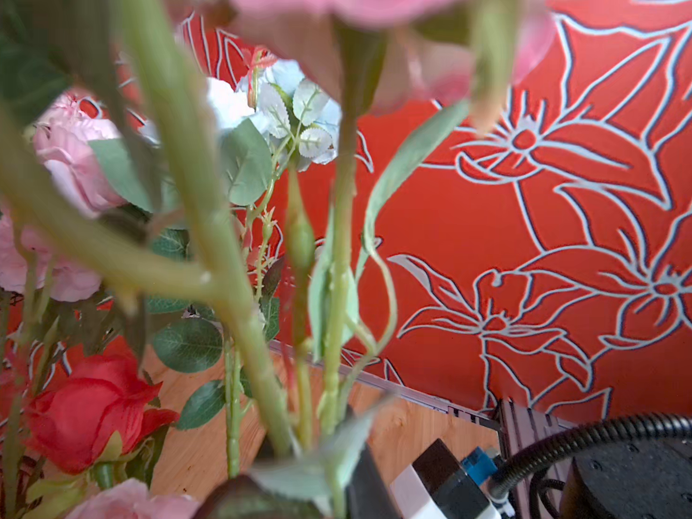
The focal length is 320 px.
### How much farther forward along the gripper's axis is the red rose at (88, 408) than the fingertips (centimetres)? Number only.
5.6

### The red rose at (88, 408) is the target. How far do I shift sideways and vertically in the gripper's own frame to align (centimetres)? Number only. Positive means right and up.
(-12.1, -6.7)

